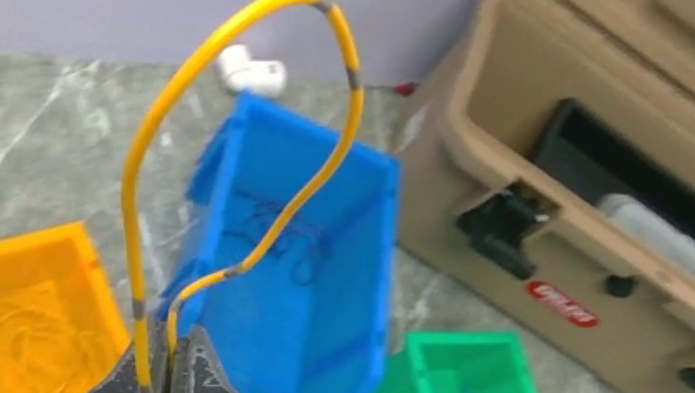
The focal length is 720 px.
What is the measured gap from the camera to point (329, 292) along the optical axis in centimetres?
62.5

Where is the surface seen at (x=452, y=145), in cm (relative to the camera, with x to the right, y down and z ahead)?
(8.0, -3.9, 60.5)

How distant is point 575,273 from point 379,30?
0.314m

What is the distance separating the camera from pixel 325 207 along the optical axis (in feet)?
2.202

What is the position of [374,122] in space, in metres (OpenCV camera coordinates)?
(0.025, -0.081, 0.823)

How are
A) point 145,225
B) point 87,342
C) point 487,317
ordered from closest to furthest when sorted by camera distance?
point 87,342 < point 145,225 < point 487,317

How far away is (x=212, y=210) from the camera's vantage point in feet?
1.671

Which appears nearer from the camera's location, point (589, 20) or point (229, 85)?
point (229, 85)

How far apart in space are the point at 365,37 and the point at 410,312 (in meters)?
0.292

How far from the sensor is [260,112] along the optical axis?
0.586 meters

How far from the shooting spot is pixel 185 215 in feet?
2.062

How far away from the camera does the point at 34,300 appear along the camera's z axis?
1.675 ft

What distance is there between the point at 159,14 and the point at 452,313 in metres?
0.405

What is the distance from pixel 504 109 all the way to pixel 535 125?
0.124 ft

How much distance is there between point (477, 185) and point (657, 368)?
0.918ft

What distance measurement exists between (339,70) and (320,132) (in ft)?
0.740

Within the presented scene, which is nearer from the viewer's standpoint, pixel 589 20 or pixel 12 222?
pixel 12 222

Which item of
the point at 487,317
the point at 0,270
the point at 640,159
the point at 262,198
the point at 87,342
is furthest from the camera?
the point at 640,159

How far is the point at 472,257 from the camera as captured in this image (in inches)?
27.95

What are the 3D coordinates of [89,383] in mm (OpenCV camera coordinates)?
(-190, 139, 502)

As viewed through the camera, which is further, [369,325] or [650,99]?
[650,99]

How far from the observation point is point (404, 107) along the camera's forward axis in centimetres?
84.5

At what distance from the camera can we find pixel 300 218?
68.6cm
